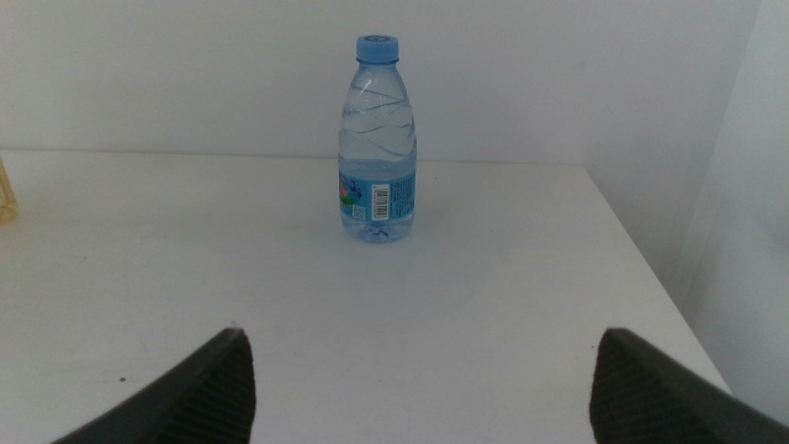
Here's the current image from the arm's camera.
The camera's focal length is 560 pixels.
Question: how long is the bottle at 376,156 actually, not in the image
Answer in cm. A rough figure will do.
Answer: approximately 17cm

